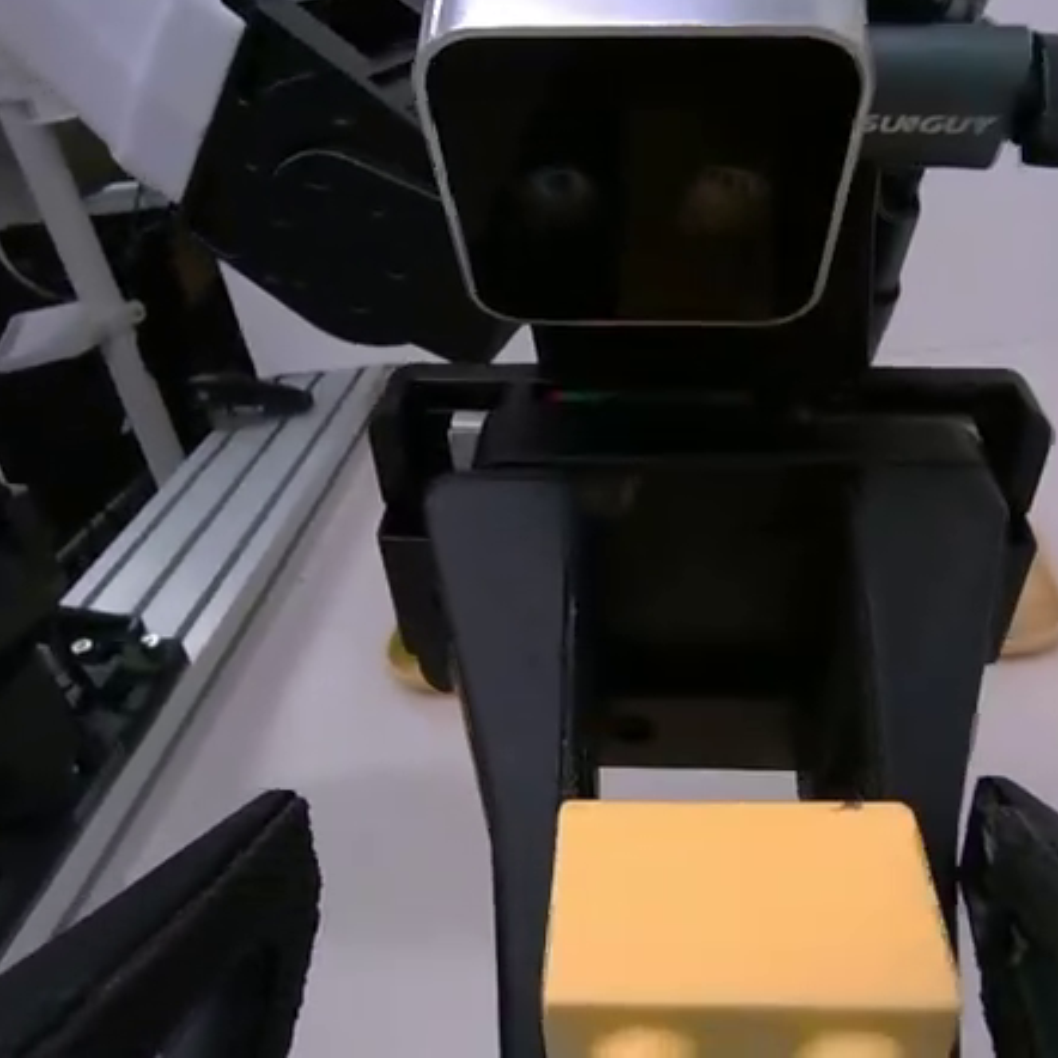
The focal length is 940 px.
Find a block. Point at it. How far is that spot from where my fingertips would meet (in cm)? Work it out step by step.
Where the fingertips would meet: at (634, 838), depth ≈ 9.5 cm
Block: at (750, 927), depth ≈ 7.5 cm
Ahead = object depth − fingertip depth = 7.5 − 9.5 = -2.0 cm
Right of the fingertips ≈ 0.9 cm
Down from the fingertips ≈ 0.0 cm
Distance = √(ahead² + right² + down²) = √((-2.0)² + 0.9² + 0.0²) = 2.2 cm
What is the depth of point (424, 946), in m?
0.39
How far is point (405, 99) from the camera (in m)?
0.19
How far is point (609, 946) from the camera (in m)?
0.07
